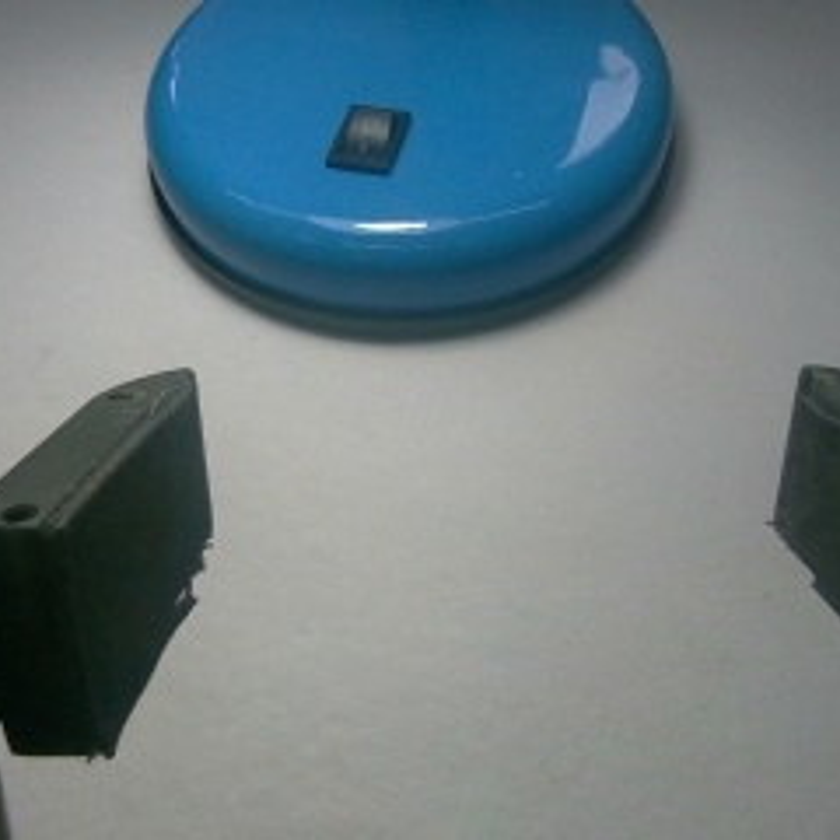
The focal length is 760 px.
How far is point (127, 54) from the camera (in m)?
0.242
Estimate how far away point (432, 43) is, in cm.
19.9
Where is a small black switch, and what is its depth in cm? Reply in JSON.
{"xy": [369, 138], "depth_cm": 17.8}
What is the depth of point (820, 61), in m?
0.232
